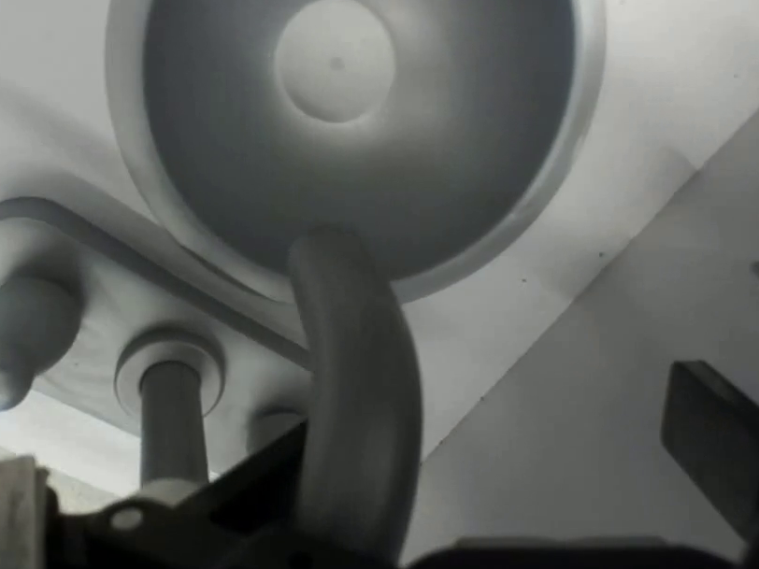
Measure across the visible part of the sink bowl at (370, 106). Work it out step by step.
True size ≈ 15.9 cm
Edge pixels: (118, 141), (579, 141)
Size in pixels = 579 − 118 = 461 px
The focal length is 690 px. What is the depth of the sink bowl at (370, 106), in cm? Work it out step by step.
Depth = focal length × true size / size in pixels = 690 × 15.9 / 461 = 23.8 cm
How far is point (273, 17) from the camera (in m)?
0.229
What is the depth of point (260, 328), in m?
0.267
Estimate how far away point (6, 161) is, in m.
0.229
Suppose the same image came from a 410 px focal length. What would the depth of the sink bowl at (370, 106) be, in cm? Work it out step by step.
Depth = focal length × true size / size in pixels = 410 × 15.9 / 461 = 14.1 cm
